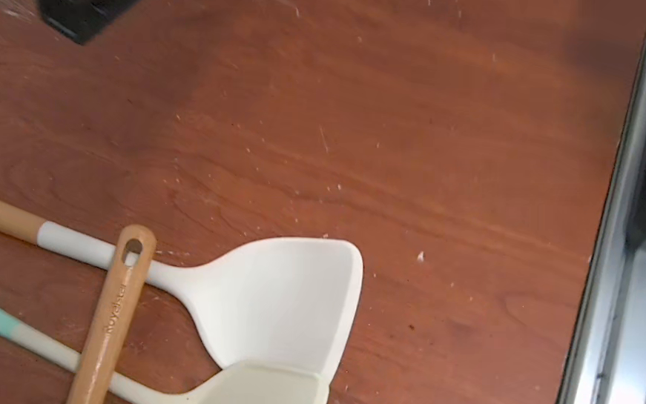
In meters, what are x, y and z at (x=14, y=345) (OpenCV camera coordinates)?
(-0.195, 0.086, 0.307)

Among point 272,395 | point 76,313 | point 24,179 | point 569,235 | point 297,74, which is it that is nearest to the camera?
point 272,395

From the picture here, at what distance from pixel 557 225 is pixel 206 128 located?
262mm

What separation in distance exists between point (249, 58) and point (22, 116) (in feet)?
0.585

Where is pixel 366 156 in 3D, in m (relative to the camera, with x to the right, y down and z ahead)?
(0.032, -0.027, 0.380)

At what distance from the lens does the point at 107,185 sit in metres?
0.368

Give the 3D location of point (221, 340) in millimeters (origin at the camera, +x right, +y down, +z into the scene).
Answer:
(-62, 80, 296)

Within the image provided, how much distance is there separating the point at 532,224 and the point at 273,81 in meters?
0.221

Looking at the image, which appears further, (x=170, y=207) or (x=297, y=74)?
(x=297, y=74)

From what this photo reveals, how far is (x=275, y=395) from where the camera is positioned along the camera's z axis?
0.247m

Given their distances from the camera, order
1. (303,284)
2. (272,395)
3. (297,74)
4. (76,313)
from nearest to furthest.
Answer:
(272,395), (303,284), (76,313), (297,74)

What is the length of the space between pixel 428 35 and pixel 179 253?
0.265 metres

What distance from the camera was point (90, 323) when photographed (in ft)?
1.030

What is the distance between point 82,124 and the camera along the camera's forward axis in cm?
39.8

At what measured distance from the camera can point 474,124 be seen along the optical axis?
15.65 inches

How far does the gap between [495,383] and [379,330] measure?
0.077 metres

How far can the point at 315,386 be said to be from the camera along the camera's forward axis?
0.779 feet

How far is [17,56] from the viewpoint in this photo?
0.437 metres

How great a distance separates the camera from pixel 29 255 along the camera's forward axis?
340mm

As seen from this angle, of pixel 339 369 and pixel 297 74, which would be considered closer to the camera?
pixel 339 369

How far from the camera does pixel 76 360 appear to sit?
0.293 m

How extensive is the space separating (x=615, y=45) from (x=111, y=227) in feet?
1.366

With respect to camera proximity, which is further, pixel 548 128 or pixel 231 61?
pixel 231 61
